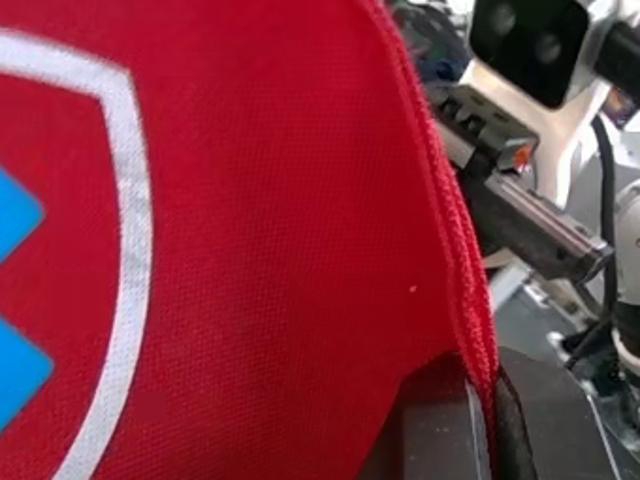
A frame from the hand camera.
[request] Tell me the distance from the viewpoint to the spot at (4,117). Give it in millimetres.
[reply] around 113 millimetres
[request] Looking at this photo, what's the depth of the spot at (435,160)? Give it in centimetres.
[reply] around 9.9 centimetres
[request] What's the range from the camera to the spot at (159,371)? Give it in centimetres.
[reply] around 11.3 centimetres
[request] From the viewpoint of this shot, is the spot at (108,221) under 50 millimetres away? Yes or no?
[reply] no
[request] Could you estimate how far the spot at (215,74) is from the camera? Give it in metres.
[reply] around 0.112 metres
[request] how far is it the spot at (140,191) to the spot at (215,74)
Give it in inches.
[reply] around 0.8 inches
